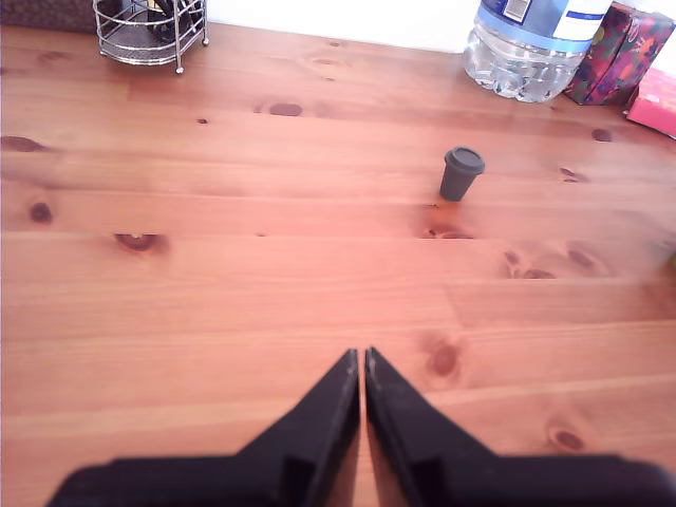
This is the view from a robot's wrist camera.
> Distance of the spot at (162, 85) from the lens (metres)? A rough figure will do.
0.43 metres.
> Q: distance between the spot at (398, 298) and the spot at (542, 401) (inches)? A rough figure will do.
4 inches.
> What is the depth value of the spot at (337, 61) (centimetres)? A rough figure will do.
53 centimetres.
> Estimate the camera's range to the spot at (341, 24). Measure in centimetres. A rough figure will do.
59 centimetres.
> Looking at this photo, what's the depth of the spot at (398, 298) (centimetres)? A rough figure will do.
32 centimetres.
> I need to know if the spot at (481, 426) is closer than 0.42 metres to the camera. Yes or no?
Yes.
